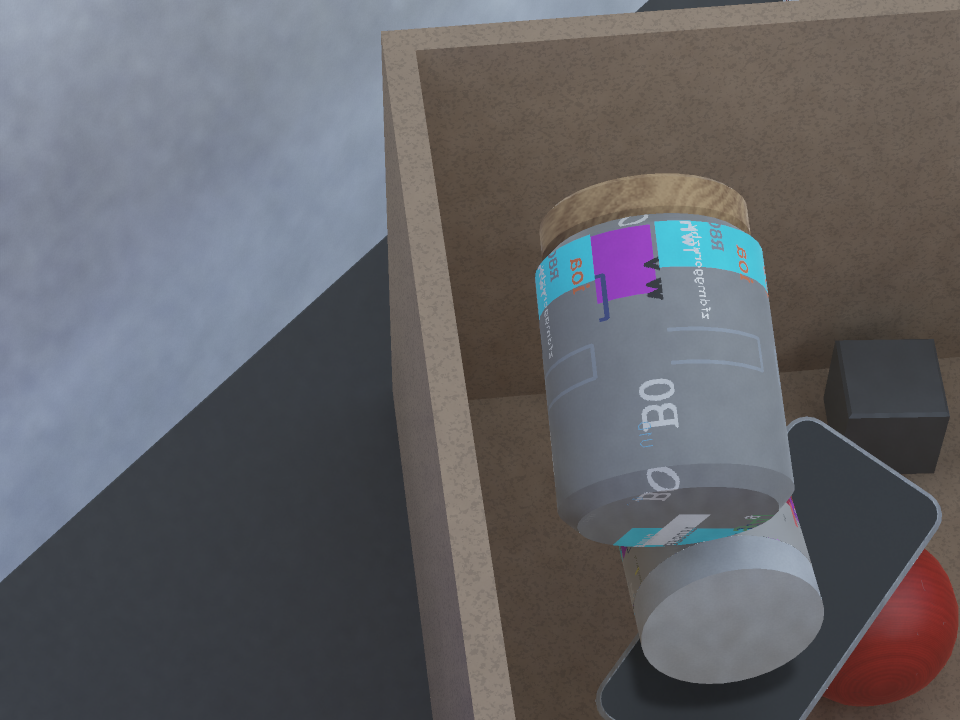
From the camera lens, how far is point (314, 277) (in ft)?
4.008

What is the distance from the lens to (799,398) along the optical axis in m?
1.020

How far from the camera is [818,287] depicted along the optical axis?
0.986m

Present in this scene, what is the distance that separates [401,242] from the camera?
2.751ft

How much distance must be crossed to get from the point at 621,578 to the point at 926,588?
14.1cm

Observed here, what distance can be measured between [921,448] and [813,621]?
0.649 ft

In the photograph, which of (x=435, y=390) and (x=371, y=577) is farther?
(x=371, y=577)

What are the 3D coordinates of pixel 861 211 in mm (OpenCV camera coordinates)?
(163, -63, 950)

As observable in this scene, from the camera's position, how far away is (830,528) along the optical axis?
0.867m

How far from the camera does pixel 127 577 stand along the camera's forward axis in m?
0.958

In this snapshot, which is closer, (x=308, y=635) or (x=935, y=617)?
(x=935, y=617)

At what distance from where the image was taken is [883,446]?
976 mm

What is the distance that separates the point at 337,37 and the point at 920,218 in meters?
0.321

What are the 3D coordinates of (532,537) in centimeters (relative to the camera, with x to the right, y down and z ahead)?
(2.3, 7.7, 97.0)

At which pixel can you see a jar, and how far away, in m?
(660, 363), 0.728 m

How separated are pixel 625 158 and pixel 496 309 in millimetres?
101

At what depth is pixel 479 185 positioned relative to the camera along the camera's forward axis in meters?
0.910

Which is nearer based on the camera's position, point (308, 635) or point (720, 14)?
point (720, 14)
